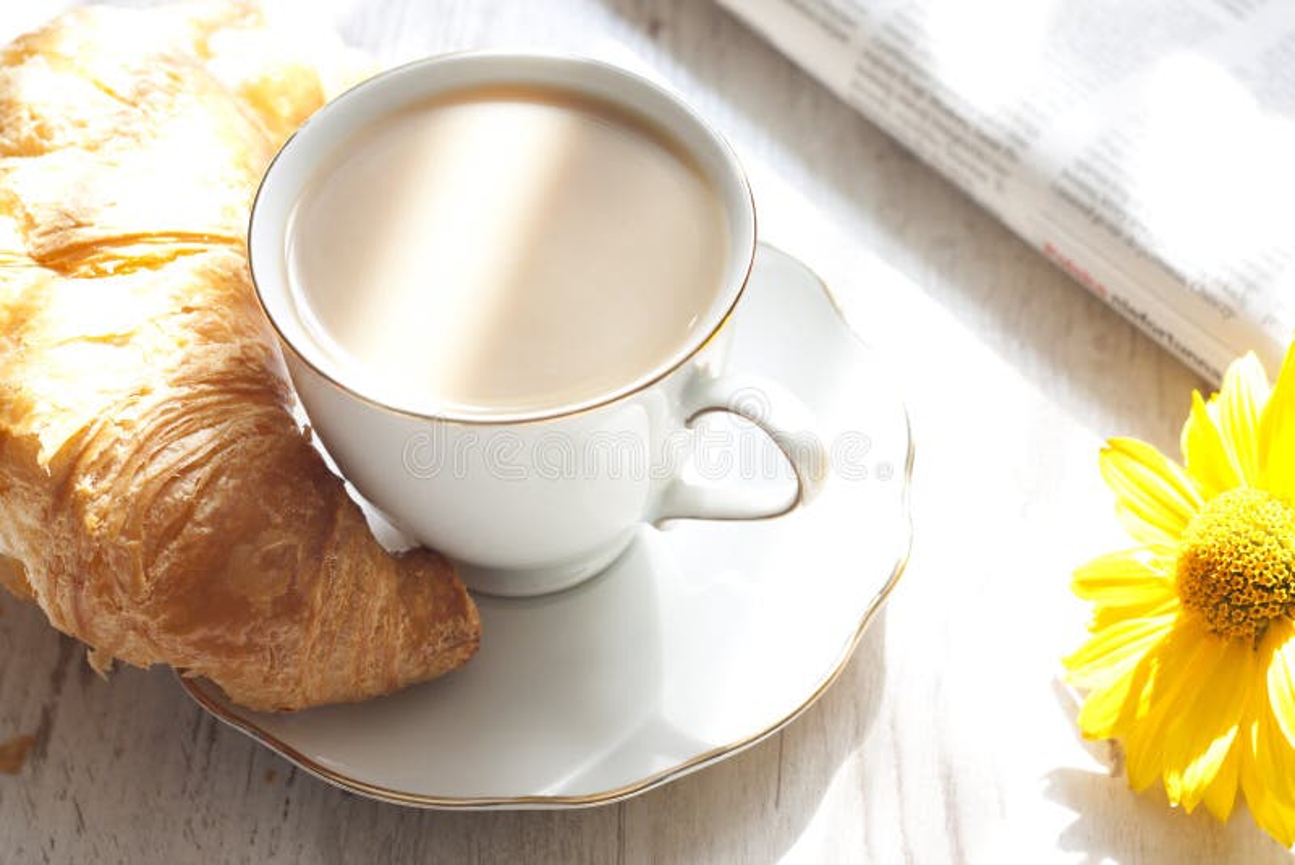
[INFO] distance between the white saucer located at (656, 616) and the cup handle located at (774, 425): 1.9 in.
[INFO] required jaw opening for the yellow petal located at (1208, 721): 0.4 in.
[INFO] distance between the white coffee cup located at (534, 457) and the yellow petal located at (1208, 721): 5.1 in.
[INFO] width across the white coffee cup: 3.3 in.
